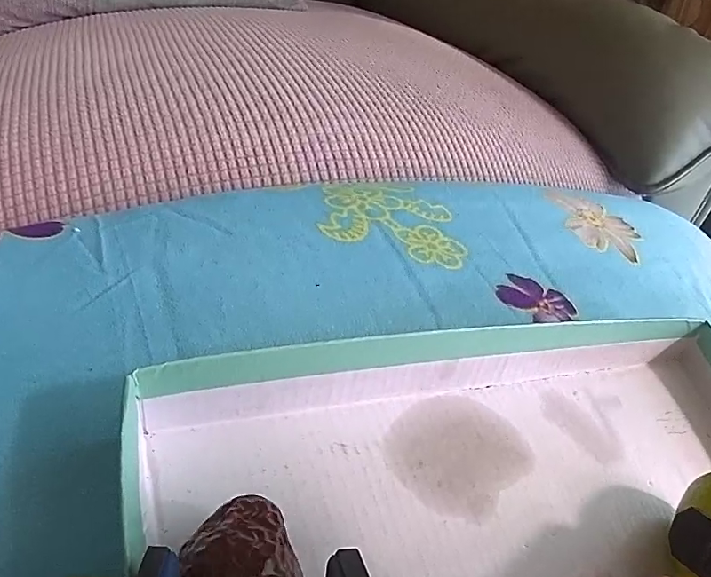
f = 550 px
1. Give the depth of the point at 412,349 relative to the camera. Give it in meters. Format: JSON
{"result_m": 0.189}
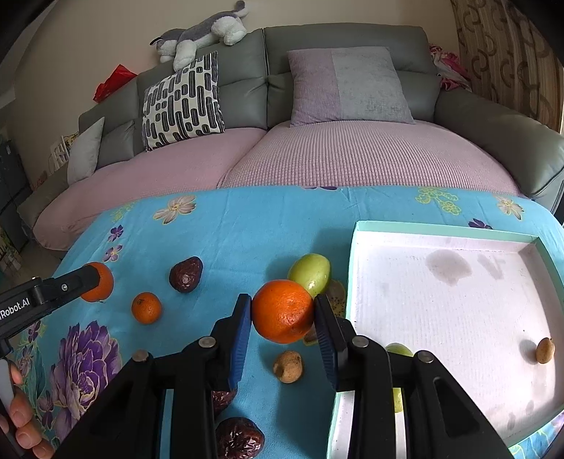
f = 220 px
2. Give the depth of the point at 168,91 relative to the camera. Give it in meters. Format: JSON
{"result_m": 0.709}
